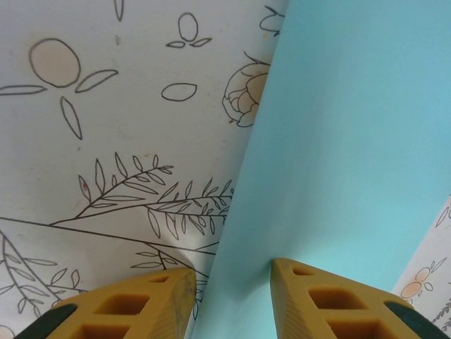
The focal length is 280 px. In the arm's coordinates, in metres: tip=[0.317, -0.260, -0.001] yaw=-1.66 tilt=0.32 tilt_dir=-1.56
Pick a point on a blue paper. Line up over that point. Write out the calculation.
Blue paper: at (343, 185)
Going straight down, the gripper lands at: (228, 273)
Gap right in the picture ≈ 0.041 m
Gap up in the picture ≈ 0.027 m
Picture right, in the arm's axes = (cos(yaw), sin(yaw)) = (cos(-1.66), sin(-1.66)) = (-0.089, -0.996)
Picture up, in the arm's axes = (-sin(yaw), cos(yaw)) = (0.996, -0.089)
Move = gap right × picture right + gap up × picture up = 0.041 × (-0.089, -0.996) + 0.027 × (0.996, -0.089) = (0.023, -0.043) m
Goal = tip + move = (0.317, -0.260) + (0.023, -0.043) = (0.340, -0.303) m
Length of the move = √(0.023² + (-0.043)²) = 0.049 m
Lined up before the move (within 0.02 m)? 0.049 ≥ 0.02, so no
